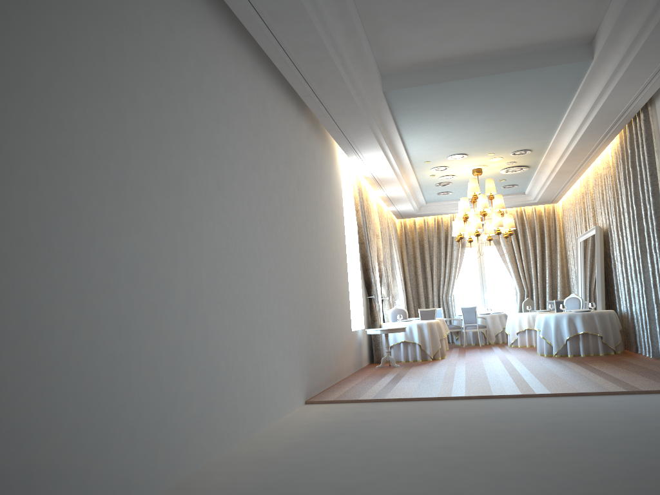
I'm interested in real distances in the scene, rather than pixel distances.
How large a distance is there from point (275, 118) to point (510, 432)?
4.60 m

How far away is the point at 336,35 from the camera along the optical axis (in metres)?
6.42

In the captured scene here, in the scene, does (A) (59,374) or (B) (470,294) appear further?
(B) (470,294)

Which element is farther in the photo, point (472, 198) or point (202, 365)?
point (472, 198)

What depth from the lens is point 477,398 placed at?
696 centimetres

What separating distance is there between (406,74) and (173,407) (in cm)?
606

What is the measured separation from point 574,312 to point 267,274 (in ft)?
24.0

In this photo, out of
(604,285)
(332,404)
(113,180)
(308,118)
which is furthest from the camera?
(604,285)

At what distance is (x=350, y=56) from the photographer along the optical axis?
7.05m

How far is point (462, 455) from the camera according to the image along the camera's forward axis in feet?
14.3

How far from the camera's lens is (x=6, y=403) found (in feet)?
8.85

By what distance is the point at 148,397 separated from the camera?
3878 millimetres

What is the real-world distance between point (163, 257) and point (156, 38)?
1707 mm

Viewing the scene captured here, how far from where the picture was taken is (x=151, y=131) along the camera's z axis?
13.9 feet

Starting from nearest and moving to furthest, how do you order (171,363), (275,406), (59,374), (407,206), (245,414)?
(59,374) < (171,363) < (245,414) < (275,406) < (407,206)

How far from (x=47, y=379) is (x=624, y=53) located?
7.38m

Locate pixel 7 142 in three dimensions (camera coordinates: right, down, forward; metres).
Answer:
(-1.61, -0.52, 2.85)

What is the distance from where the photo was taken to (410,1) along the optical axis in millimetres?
6488

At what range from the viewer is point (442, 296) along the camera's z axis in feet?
59.2

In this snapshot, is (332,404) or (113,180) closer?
(113,180)

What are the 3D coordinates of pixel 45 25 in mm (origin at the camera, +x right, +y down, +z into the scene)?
(-1596, -1245, 3205)

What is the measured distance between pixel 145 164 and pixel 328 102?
14.3ft

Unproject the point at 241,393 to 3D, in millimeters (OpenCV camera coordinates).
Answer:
(-842, 1387, 5431)
